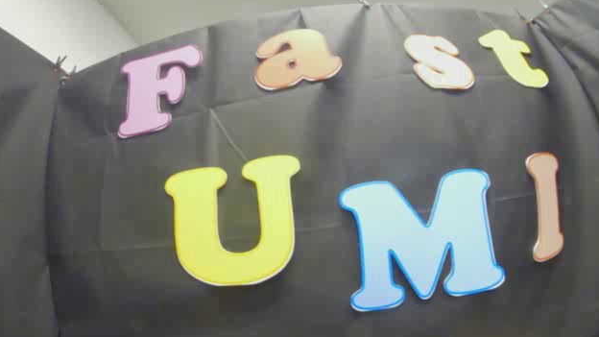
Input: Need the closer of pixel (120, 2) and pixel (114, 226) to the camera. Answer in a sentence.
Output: Between pixel (120, 2) and pixel (114, 226), the one closer to the camera is pixel (114, 226).
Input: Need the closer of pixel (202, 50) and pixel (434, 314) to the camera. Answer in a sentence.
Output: Between pixel (202, 50) and pixel (434, 314), the one closer to the camera is pixel (434, 314).
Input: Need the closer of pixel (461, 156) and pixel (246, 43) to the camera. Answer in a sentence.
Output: Between pixel (461, 156) and pixel (246, 43), the one closer to the camera is pixel (461, 156).
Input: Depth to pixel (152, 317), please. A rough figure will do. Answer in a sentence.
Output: In this image, the depth of pixel (152, 317) is roughly 669 mm.
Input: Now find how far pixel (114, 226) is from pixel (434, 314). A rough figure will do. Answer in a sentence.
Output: The direct distance between pixel (434, 314) and pixel (114, 226) works out to 942 mm.
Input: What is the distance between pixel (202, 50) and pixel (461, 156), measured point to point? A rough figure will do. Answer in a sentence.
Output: In the real scene, pixel (202, 50) and pixel (461, 156) are separated by 930 mm, point to point.
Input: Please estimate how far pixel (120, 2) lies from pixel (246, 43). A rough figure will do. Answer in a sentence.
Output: The segment joining pixel (120, 2) and pixel (246, 43) has a length of 1723 mm.
